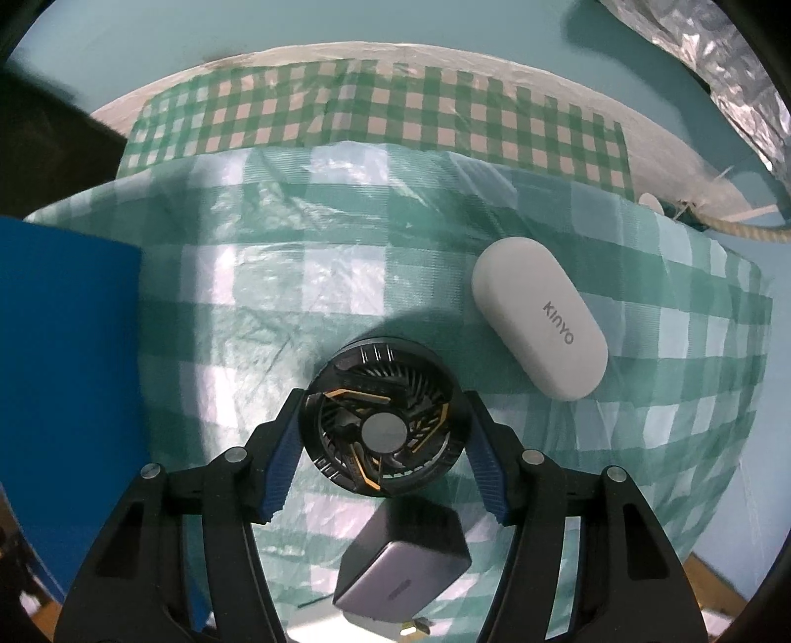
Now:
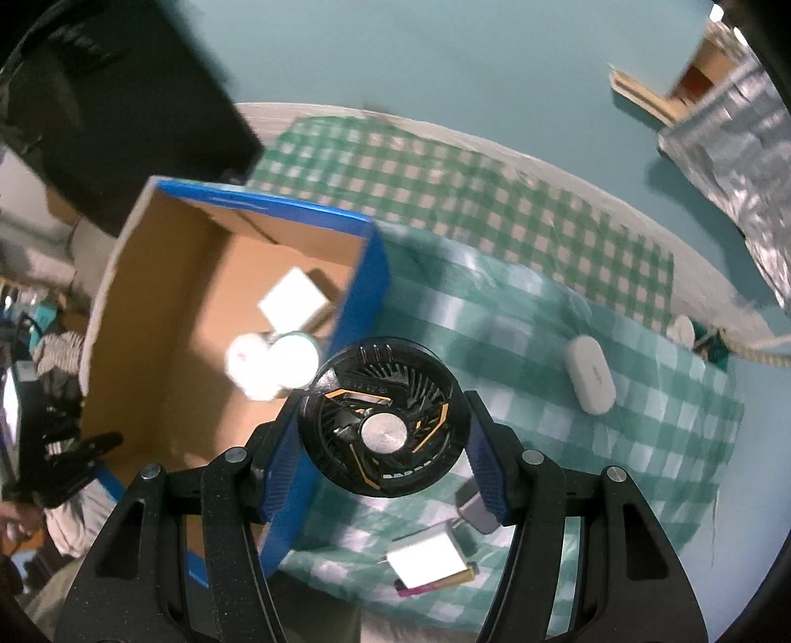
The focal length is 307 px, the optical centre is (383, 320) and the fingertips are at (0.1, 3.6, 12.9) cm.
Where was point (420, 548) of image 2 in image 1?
[322, 627]
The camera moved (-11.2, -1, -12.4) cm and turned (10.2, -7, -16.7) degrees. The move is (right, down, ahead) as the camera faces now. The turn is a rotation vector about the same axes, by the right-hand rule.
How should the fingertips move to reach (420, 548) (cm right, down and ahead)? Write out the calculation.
In image 1: (322, 627)
Lens distortion: too large to triangulate
Depth by eye ≈ 20.6 cm
Right of the camera ≈ 3.2 cm
Down from the camera ≈ 19.4 cm
Offset = (right, down, depth) − fingertips = (3.2, 19.4, 20.6) − (0.1, 3.6, 12.9) = (3.1, 15.8, 7.7) cm
Between the fingers? no
